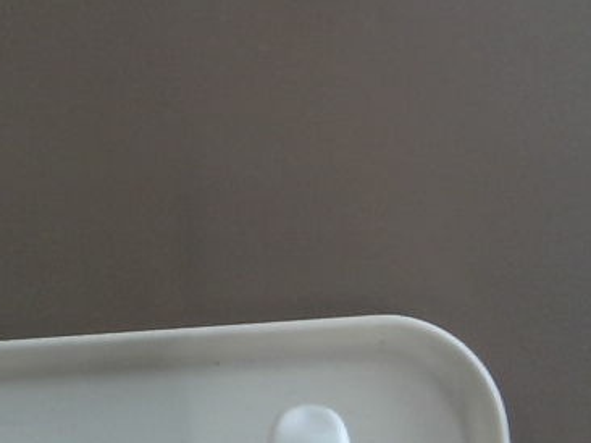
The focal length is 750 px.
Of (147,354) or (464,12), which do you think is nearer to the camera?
(147,354)

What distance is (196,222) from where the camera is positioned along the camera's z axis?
24.3cm

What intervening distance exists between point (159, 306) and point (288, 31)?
104 mm

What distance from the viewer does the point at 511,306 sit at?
0.241 metres

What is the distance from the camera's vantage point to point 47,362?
0.225 metres

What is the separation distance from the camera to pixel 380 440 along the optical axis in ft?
0.740

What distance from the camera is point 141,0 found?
10.30 inches

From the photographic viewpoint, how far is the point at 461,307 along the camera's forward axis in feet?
0.789

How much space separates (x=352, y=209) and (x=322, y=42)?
0.198 ft

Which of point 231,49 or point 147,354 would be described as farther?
point 231,49

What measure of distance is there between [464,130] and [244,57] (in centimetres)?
7.9

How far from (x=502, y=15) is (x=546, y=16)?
15 millimetres

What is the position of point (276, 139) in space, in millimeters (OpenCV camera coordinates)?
(-6, -27, 251)

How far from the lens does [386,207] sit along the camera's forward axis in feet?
0.812

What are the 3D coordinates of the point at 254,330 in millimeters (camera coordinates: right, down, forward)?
(-13, 33, 228)

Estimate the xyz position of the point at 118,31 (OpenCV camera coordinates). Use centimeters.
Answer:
(-6.1, -6.6, 25.9)

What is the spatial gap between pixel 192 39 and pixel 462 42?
9.3 centimetres

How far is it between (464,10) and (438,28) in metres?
0.012

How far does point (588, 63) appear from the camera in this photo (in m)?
0.263

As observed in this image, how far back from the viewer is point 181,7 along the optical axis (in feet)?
0.859

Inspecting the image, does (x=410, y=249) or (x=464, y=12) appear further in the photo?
(x=464, y=12)
